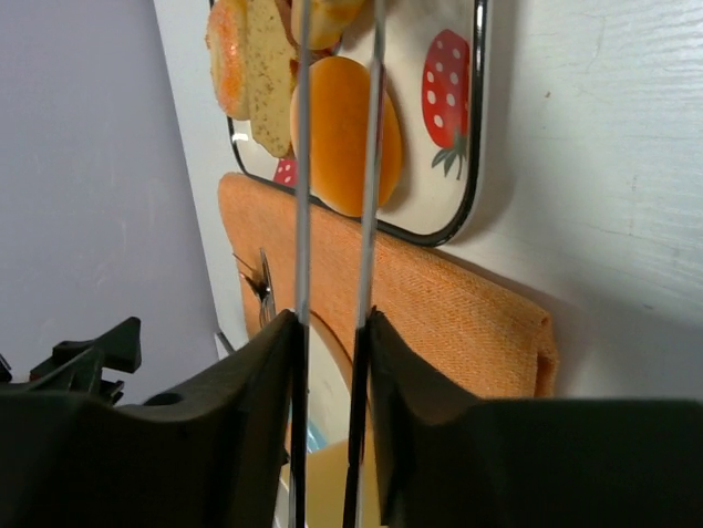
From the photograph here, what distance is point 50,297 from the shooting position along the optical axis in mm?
811

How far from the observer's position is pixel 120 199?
81.5 centimetres

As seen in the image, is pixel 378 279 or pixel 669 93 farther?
pixel 378 279

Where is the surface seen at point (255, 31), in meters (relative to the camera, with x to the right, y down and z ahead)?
(-0.071, -0.171, 0.318)

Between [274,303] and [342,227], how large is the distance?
23.9cm

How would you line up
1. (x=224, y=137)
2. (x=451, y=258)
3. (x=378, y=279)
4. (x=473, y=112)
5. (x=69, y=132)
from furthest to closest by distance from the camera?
(x=69, y=132) > (x=224, y=137) > (x=378, y=279) > (x=451, y=258) > (x=473, y=112)

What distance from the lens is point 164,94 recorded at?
2.608 feet

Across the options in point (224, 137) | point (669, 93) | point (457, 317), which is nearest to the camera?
point (669, 93)

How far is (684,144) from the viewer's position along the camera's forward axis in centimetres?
12.8

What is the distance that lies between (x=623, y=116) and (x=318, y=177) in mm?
139

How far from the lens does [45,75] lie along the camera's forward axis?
709 millimetres

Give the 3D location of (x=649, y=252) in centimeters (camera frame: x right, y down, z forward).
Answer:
(10.0, -0.4, 14.3)

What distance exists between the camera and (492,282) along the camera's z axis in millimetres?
208

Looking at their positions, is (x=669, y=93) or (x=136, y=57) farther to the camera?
(x=136, y=57)

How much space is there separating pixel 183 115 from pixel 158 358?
1.721ft

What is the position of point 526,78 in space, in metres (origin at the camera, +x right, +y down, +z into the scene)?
(0.068, -0.072, 0.167)

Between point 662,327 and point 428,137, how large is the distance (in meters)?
0.13

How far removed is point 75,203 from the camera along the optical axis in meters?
0.78

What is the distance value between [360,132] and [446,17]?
0.06 meters

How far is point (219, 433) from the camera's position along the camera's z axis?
6.0 centimetres

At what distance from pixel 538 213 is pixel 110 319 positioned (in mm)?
909

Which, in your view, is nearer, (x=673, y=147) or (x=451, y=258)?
(x=673, y=147)

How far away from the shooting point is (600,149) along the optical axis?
0.492ft
